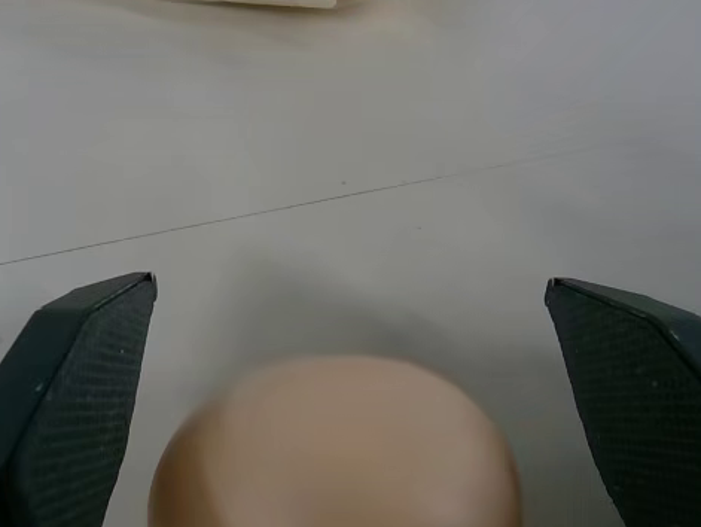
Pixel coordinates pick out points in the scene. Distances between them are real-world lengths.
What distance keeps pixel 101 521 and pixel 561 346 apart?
0.07 metres

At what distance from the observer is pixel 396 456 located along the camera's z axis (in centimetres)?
8.0

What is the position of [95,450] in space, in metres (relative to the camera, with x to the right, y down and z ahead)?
(-0.032, 0.023, 0.071)

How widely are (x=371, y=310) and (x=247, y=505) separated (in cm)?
6.1

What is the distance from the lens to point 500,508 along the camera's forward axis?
0.08m

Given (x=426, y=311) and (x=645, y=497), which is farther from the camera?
(x=426, y=311)

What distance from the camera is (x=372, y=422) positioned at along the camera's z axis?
0.08 meters

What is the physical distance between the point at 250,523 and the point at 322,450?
13 millimetres

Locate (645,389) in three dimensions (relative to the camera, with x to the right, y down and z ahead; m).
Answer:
(0.037, 0.016, 0.076)

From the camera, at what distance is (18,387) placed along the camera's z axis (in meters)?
0.06

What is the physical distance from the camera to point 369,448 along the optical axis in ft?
0.26

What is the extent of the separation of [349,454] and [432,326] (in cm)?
4.9

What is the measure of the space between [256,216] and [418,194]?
45mm

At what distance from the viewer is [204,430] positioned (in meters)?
0.09

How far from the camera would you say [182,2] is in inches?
9.30

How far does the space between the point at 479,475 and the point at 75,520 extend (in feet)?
0.17

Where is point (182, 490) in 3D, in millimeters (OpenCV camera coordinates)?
(-23, 31, 79)

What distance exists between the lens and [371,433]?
0.08 m

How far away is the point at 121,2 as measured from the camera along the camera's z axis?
0.771 ft
